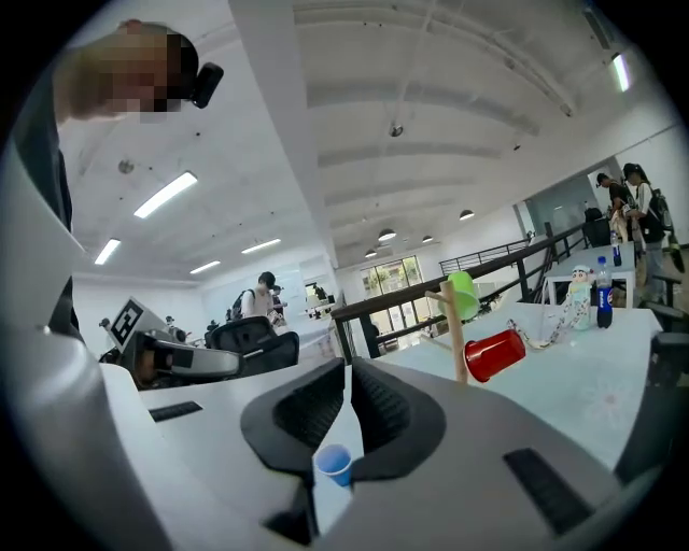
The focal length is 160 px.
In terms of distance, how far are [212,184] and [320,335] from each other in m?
3.70

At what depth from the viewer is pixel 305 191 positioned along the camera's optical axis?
162.7 centimetres

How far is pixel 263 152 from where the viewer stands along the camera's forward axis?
2359 millimetres

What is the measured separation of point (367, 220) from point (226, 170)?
4721 millimetres

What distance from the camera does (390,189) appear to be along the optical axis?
4592 mm

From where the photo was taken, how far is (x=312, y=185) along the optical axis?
62.35 inches

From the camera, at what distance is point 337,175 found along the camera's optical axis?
3.66 metres

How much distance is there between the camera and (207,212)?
124.16 inches

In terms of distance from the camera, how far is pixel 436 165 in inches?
148.40

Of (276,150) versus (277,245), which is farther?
(277,245)

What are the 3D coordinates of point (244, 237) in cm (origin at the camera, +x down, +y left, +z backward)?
(-133.3, 344.7, -474.2)

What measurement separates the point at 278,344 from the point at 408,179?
523.5 centimetres

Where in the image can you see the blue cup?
(334, 464)

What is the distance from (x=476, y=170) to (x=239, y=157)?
6.60 metres

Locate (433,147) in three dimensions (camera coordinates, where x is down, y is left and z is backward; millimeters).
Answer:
(-3213, -2064, -3131)

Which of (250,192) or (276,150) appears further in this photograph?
(250,192)

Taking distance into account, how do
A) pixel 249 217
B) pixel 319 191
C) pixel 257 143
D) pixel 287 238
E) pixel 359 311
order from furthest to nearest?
pixel 287 238, pixel 249 217, pixel 257 143, pixel 319 191, pixel 359 311

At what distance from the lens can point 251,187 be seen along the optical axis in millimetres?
3099
